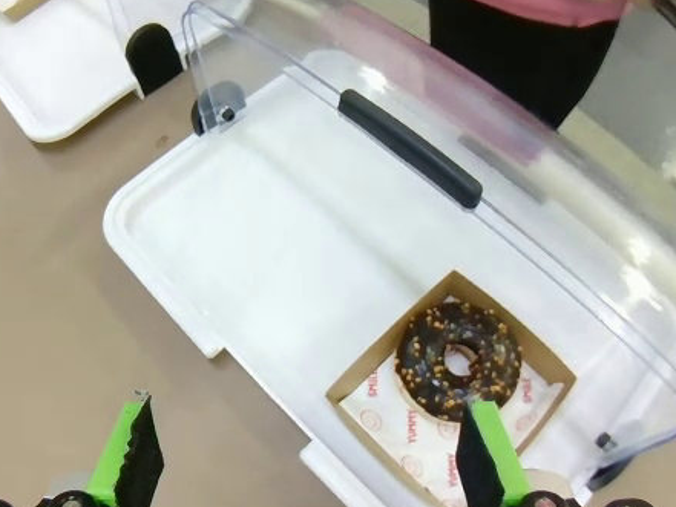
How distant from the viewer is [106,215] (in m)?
0.458

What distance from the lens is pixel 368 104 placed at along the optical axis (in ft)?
0.931

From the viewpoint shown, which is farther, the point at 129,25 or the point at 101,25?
the point at 101,25

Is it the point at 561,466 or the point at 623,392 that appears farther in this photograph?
the point at 623,392

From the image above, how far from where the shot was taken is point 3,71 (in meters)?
0.572

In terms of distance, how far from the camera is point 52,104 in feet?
1.802

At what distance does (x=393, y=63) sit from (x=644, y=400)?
0.322 meters

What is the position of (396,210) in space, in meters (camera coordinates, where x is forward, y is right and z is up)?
(0.488, 0.052, 0.038)

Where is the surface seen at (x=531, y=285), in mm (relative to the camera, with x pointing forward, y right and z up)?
(455, 165, -27)

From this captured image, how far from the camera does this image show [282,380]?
1.361 ft

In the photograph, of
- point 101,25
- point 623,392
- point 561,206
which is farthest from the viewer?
point 101,25

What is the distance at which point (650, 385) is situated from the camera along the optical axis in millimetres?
398

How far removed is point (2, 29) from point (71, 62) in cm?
16.9

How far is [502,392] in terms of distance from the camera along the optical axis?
380mm

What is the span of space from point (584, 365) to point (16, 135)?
61.7 cm

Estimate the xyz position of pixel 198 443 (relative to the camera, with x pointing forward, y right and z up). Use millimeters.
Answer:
(398, -105, -145)

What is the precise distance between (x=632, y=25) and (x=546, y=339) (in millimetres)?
2150

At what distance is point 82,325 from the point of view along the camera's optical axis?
440 millimetres

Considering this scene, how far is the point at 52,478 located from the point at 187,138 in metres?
0.322

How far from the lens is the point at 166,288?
1.408 ft

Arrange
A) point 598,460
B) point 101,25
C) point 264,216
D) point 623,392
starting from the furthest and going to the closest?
1. point 101,25
2. point 264,216
3. point 623,392
4. point 598,460

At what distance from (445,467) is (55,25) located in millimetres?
681
